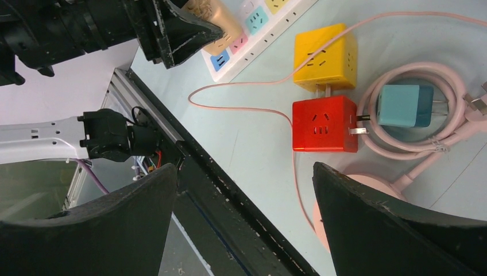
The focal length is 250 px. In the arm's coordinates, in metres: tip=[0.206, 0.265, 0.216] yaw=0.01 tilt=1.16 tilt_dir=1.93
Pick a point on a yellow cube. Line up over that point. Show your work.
Yellow cube: pixel (330, 69)
Spot straight below the gripper: (345, 172)
Error right in the picture ≈ 0.010 m (as if seen from straight overhead; perspective puts the point's pixel left of the landing spot)
Error up in the picture ≈ 0.109 m
Picture right, in the arm's axes = (cos(yaw), sin(yaw)) = (cos(0.01), sin(0.01)) = (1.000, 0.010)
Picture up, in the arm's axes = (-sin(yaw), cos(yaw)) = (-0.010, 1.000)
Move = error right * picture right + error up * picture up = 0.010 * (1.000, 0.010) + 0.109 * (-0.010, 1.000) = (0.009, 0.109) m
Target = tip + move = (0.206, 0.265) + (0.009, 0.109) = (0.215, 0.374) m
Length of the move = sqrt(0.009^2 + 0.109^2) = 0.109 m
Already lined up (within 0.02 m)? 0.109 >= 0.02, so no
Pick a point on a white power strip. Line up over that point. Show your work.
White power strip: pixel (266, 16)
Spot straight below the gripper: (345, 172)
Error right in the picture ≈ -0.086 m
Error up in the picture ≈ 0.223 m
Picture right, in the arm's axes = (cos(yaw), sin(yaw)) = (cos(0.01), sin(0.01)) = (1.000, 0.010)
Picture up, in the arm's axes = (-sin(yaw), cos(yaw)) = (-0.010, 1.000)
Move = error right * picture right + error up * picture up = -0.086 * (1.000, 0.010) + 0.223 * (-0.010, 1.000) = (-0.088, 0.222) m
Target = tip + move = (0.206, 0.265) + (-0.088, 0.222) = (0.118, 0.487) m
Length of the move = sqrt((-0.088)^2 + 0.222^2) = 0.239 m
Already lined up (within 0.02 m)? 0.239 >= 0.02, so no
